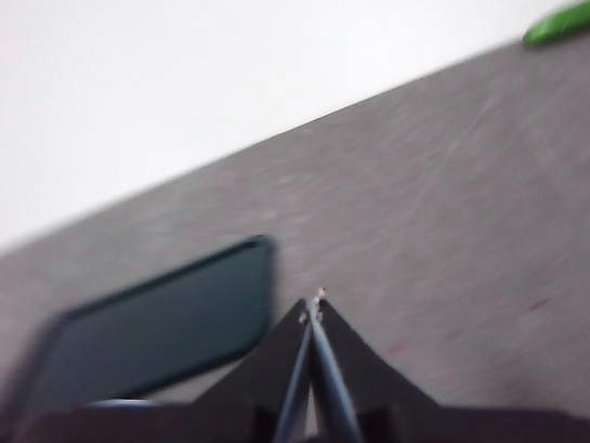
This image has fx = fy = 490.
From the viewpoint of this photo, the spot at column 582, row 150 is 40.0 cm away.
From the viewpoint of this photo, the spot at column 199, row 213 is 63.3 cm away.
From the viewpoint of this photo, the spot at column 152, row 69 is 73.7 cm away.
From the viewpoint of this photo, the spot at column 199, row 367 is 35.9 cm away.
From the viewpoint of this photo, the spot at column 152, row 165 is 80.2 cm away.
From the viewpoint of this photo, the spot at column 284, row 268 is 43.7 cm away.
